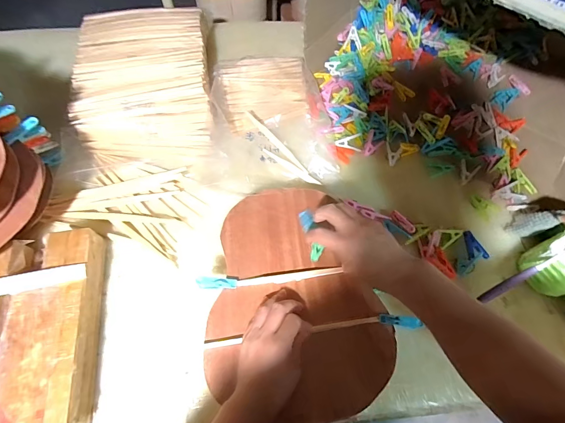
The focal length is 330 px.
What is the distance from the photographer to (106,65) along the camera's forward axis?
64.4 centimetres

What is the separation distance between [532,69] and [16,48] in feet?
4.021

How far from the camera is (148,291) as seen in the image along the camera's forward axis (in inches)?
20.92

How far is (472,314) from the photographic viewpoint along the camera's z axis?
33.4 centimetres

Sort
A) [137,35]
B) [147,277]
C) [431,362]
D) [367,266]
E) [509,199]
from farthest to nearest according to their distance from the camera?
[137,35]
[509,199]
[147,277]
[431,362]
[367,266]

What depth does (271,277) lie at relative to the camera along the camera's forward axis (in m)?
0.484

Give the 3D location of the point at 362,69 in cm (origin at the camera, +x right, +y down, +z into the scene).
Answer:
(17.7, -31.2, 72.5)

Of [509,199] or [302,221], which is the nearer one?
[302,221]

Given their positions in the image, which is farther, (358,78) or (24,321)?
(358,78)

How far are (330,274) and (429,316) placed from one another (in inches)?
5.87

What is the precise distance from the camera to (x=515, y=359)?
0.303 meters

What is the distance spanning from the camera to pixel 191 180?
0.613m

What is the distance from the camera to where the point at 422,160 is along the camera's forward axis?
2.123 ft

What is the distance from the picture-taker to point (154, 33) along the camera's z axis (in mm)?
685

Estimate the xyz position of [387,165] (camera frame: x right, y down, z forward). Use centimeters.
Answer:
(20.5, -8.9, 64.2)

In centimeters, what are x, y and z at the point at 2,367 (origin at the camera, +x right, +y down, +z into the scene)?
(-38.8, 21.8, 46.8)

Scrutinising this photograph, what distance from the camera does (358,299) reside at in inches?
18.15

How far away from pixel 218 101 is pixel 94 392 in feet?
1.701

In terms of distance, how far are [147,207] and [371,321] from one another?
16.42 inches

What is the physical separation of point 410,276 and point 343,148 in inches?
13.60

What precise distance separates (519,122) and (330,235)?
0.565m

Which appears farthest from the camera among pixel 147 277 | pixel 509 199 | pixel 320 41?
pixel 320 41

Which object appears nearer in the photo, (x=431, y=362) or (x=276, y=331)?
(x=276, y=331)
